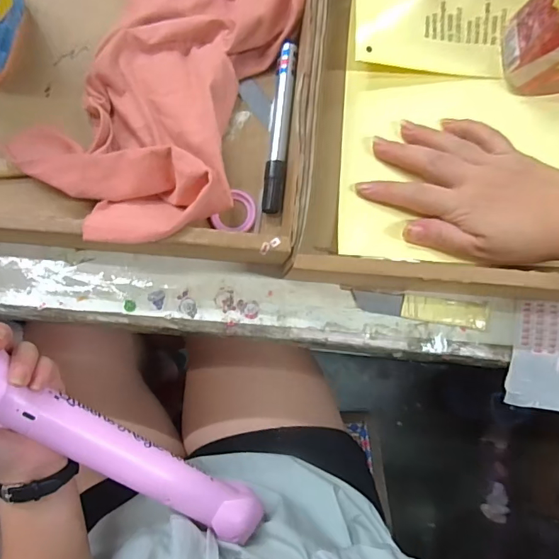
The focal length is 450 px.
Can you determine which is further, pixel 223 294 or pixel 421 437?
pixel 421 437

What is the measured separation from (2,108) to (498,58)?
0.41 metres

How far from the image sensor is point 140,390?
1.748ft

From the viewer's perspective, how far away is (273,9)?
38.9 cm

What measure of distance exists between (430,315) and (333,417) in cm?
17.6

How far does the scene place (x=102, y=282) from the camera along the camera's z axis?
0.37 m

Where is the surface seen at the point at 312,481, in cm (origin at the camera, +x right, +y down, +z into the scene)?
(3.1, 19.5, 42.3)

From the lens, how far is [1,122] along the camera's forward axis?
0.37 meters

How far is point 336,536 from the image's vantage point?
0.39m

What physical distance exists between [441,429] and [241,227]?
90.5 centimetres

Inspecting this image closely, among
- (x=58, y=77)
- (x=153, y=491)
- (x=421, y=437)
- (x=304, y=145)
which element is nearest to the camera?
(x=153, y=491)

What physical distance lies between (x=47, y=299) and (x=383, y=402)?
2.991 ft

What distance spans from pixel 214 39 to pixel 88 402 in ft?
1.23

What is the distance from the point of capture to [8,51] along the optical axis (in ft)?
1.23

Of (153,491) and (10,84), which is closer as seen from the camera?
(153,491)

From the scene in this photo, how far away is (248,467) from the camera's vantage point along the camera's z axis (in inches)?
17.41

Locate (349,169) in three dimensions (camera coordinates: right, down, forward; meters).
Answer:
(0.051, -0.085, 0.405)

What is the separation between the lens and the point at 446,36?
1.399ft

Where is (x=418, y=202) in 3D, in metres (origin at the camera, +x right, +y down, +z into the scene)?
(0.102, -0.055, 0.392)

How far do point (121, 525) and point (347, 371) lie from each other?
0.78 m

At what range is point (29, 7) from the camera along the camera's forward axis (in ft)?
1.30

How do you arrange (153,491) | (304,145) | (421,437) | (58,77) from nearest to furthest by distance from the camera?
(153,491)
(304,145)
(58,77)
(421,437)
